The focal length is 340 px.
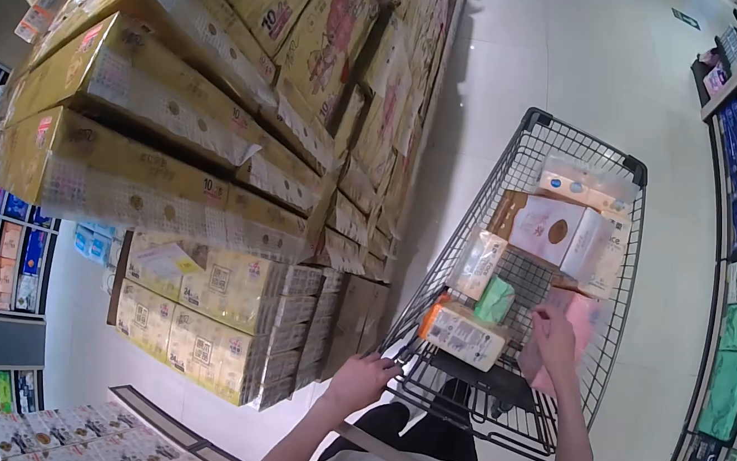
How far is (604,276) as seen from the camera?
63.6 centimetres

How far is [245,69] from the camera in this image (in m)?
0.377

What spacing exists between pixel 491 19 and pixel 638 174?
154.7 centimetres

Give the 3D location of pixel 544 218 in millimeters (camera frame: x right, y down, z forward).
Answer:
(422, -36, 748)

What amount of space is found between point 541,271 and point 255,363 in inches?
32.55

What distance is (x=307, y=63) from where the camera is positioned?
1.825ft

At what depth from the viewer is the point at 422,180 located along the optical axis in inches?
63.79

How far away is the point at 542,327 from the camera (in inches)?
20.97

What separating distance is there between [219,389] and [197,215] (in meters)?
0.399

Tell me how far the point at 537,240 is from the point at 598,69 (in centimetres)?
152.7

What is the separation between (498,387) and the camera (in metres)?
0.672

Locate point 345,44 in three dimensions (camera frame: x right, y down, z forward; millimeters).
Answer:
(-52, -404, 664)

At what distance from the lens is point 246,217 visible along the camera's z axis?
0.469 metres

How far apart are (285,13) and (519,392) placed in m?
0.905

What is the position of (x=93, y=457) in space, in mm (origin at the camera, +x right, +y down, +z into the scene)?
(-1248, 958, 879)

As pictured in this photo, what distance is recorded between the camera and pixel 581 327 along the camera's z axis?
65.6cm

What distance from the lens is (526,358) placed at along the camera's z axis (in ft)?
2.789
